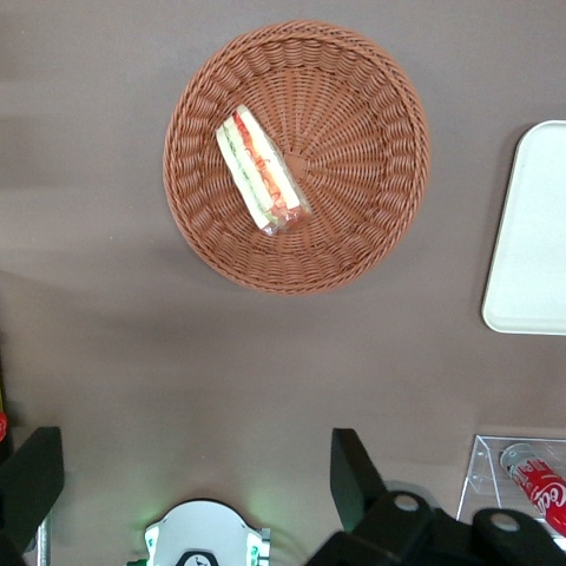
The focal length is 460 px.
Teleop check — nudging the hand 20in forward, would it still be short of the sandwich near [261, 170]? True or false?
false
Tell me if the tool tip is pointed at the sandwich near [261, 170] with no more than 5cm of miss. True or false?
false
